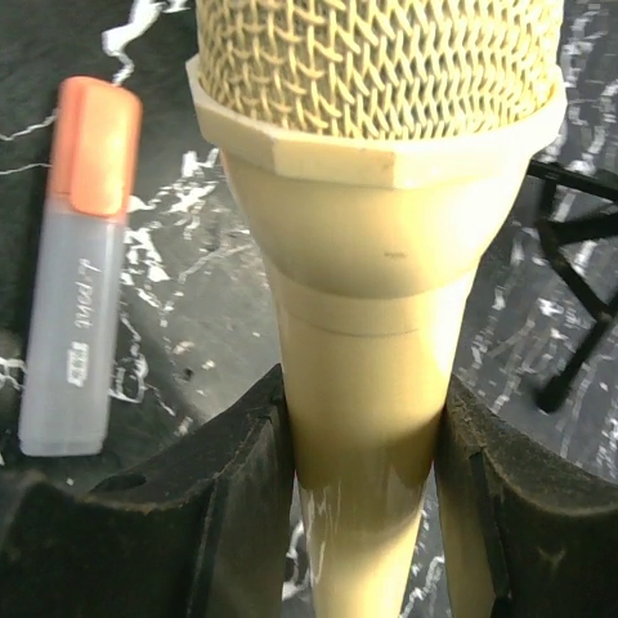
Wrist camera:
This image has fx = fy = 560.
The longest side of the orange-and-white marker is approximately 11.6 centimetres.
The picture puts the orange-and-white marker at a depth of 17.1 centimetres.
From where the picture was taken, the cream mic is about 6.6 centimetres away.
